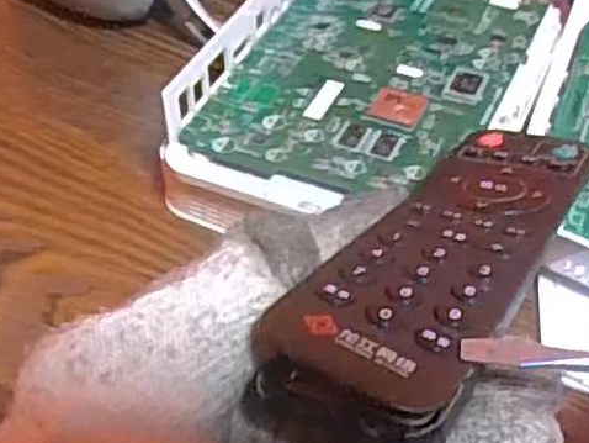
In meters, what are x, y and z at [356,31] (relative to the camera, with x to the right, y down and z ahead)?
(0.027, -0.080, 0.367)

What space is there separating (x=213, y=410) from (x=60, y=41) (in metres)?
0.288

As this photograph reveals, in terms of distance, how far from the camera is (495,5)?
381 mm

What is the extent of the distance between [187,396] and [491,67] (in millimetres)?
221

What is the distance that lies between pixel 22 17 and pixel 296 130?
0.188 metres

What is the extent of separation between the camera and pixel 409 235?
0.744ft

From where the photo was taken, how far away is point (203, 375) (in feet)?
0.602

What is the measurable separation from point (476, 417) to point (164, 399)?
2.77 inches

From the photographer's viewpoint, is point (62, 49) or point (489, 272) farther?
point (62, 49)

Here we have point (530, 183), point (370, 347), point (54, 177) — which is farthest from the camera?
point (54, 177)

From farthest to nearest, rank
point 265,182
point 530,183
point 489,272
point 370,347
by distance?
1. point 265,182
2. point 530,183
3. point 489,272
4. point 370,347

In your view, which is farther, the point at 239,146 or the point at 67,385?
the point at 239,146

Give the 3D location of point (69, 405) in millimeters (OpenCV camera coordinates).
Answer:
(-48, 39, 180)

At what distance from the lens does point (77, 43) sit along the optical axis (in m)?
0.423

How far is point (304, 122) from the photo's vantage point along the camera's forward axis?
0.326 m

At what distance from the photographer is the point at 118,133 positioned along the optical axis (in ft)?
1.234

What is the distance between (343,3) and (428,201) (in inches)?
6.33

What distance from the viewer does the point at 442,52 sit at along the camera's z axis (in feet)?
1.170

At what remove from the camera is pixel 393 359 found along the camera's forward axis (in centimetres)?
17.8

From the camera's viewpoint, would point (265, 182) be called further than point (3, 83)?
No

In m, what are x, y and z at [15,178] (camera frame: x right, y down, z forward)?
(-0.115, -0.017, 0.359)

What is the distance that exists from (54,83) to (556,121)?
0.226 metres

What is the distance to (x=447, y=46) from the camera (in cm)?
36.0
